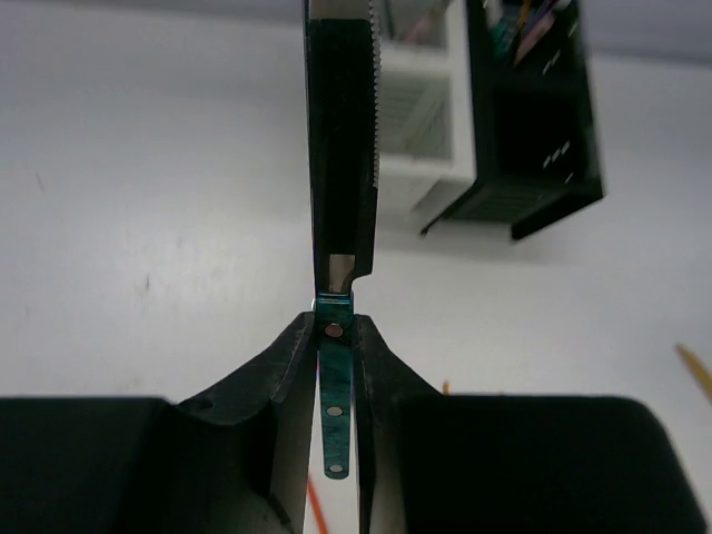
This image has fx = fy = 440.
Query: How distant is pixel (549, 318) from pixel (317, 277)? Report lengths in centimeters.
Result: Just about 40.6 cm.
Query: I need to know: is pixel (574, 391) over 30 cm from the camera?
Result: Yes
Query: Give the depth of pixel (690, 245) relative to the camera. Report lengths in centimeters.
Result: Its depth is about 53.1 cm.
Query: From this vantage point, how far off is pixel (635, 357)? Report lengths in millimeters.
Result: That's 473 mm.
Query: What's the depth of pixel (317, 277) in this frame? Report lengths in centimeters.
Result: About 13.3 cm.
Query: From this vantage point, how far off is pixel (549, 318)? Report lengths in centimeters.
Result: I'd say 46.8 cm.
